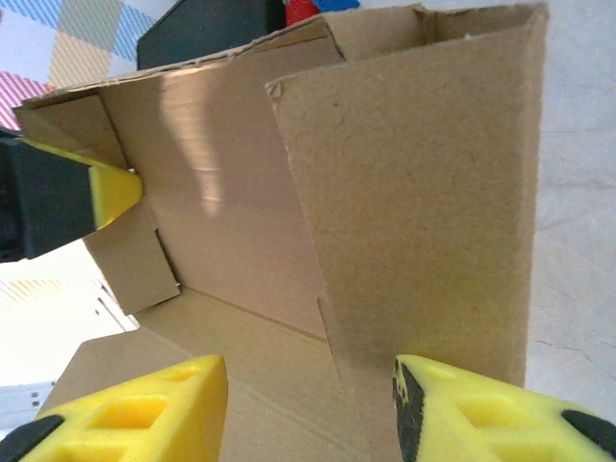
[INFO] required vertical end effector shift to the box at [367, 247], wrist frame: up 3.2 cm
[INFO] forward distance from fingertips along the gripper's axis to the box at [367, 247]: 0.7 cm
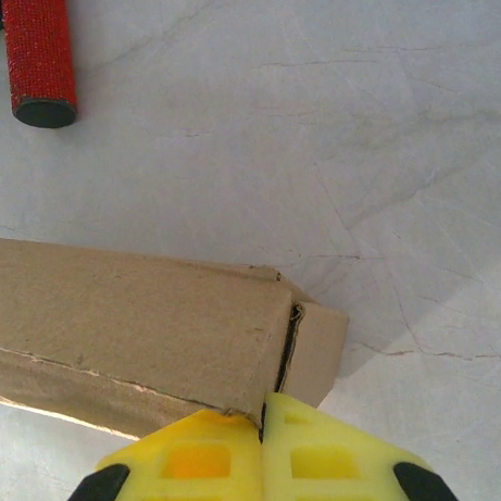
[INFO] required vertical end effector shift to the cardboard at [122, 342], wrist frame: up 1.3 cm
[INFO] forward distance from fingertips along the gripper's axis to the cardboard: 1.0 cm
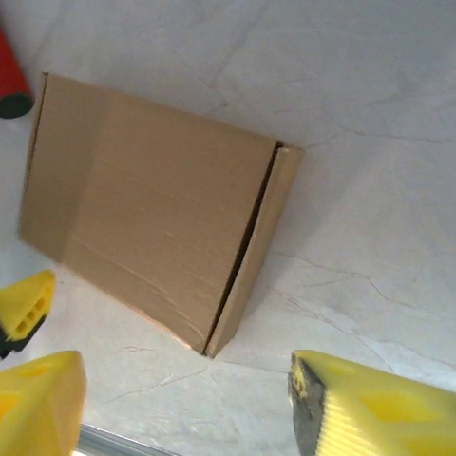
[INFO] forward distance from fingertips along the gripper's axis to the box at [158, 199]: 15.1 cm
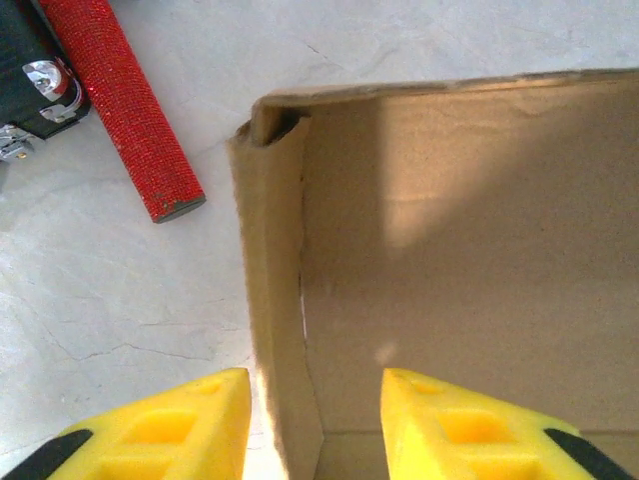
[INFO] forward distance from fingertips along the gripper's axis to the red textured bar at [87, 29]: 20.2 cm
